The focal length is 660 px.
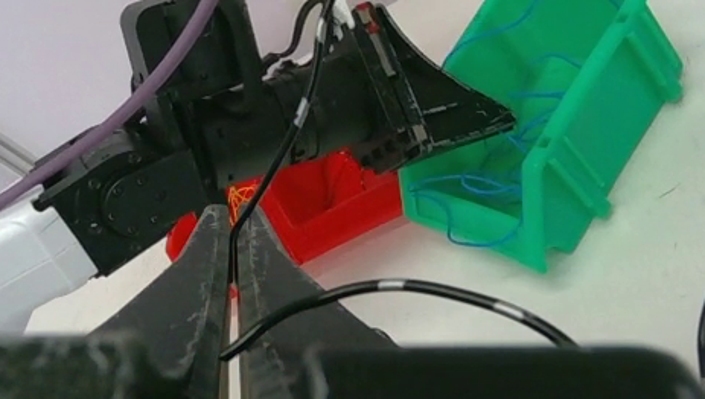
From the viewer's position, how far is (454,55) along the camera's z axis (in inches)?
18.67

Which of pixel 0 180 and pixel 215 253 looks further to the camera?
pixel 0 180

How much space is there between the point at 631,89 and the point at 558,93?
10.0cm

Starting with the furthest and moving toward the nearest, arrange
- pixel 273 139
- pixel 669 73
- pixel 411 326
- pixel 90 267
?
pixel 411 326, pixel 669 73, pixel 273 139, pixel 90 267

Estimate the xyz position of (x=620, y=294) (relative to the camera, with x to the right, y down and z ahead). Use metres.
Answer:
(0.147, 0.052, 0.403)

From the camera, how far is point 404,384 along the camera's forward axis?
1.33 inches

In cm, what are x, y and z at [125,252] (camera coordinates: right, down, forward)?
(-12.3, 2.9, 34.7)

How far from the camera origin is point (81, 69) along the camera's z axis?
2.830 feet

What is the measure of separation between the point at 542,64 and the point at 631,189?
12.7 centimetres

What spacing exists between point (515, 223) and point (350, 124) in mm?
114

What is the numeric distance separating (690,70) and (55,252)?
407 millimetres

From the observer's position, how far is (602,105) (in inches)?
15.52

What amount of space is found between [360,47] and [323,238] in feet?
0.587

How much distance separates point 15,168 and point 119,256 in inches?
30.76

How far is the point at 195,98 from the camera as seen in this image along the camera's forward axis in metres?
0.353

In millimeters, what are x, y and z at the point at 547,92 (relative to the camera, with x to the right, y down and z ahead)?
(141, -81, 513)

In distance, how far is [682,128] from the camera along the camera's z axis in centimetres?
43.5

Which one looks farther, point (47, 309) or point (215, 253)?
point (47, 309)

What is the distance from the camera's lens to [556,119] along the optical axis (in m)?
0.383

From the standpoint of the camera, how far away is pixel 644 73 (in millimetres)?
415

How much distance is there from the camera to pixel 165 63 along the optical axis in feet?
1.066

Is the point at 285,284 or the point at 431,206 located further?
the point at 431,206

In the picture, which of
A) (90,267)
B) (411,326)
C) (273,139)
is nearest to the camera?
(90,267)
